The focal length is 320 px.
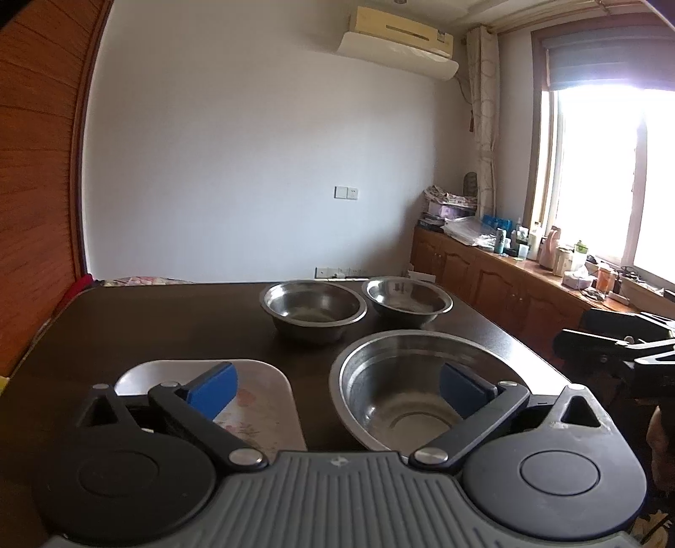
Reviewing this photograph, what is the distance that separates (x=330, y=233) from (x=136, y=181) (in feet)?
4.51

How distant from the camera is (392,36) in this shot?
148.9 centimetres

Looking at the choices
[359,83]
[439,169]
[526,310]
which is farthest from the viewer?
[439,169]

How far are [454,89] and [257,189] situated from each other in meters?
1.61

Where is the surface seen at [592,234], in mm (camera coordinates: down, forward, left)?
(-317, 1259, -1400)

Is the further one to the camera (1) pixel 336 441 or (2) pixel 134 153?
(2) pixel 134 153

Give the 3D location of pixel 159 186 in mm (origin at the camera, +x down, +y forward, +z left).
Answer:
(-685, 1706, 1135)

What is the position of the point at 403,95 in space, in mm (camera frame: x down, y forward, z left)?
(-1354, 1814, -470)

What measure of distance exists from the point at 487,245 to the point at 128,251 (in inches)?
89.59

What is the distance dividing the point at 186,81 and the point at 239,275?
1.39 metres

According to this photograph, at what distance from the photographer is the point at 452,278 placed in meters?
1.79

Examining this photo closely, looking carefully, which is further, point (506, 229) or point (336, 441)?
point (506, 229)

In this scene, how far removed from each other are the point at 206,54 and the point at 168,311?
1982 millimetres

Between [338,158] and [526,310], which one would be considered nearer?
[526,310]

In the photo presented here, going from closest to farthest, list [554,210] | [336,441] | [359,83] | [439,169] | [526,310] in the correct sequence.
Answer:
1. [336,441]
2. [526,310]
3. [554,210]
4. [359,83]
5. [439,169]

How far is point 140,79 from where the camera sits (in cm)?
138.4

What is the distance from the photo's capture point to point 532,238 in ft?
4.83

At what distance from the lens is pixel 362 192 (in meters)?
2.03

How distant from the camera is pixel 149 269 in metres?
1.89

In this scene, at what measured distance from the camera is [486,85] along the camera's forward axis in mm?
1532

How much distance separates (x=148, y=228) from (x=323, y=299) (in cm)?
190.5

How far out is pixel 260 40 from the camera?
148.8 centimetres

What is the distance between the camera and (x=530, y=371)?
12.58 inches
